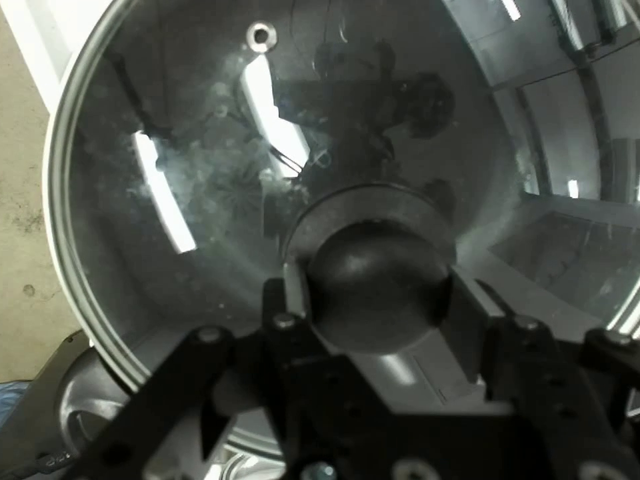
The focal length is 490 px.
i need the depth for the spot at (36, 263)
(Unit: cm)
I'd say 135.5 cm.

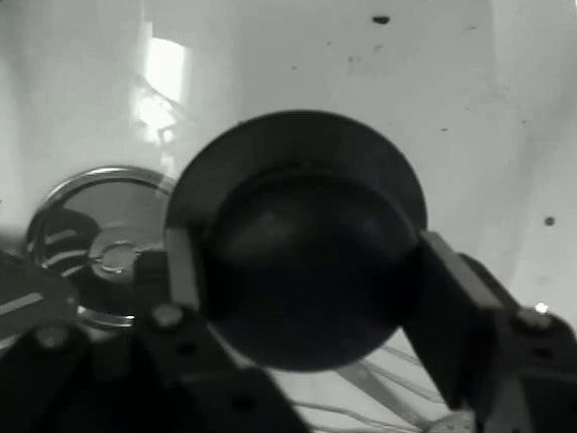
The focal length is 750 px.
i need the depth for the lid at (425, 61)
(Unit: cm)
I'd say 36.4 cm.

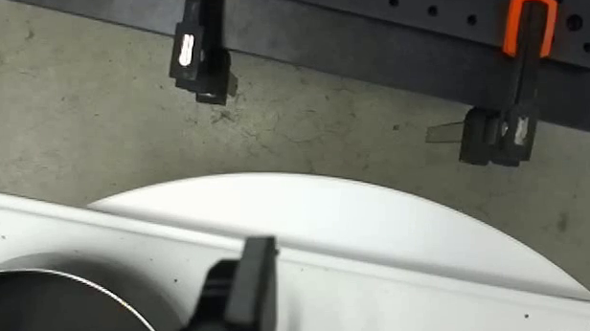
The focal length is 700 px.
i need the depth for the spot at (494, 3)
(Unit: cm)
I'd say 44.8 cm.

